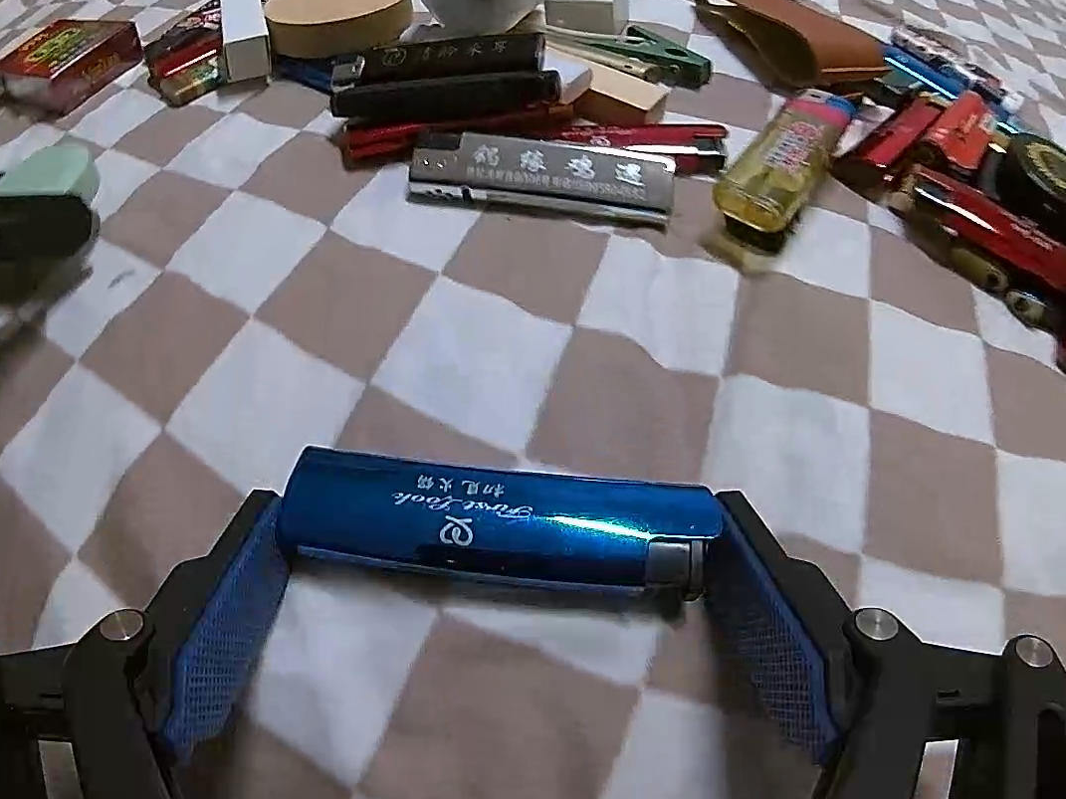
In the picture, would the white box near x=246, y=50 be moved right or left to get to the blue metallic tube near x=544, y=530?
right
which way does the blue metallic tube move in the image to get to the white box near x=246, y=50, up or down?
up
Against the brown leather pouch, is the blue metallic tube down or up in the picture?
down
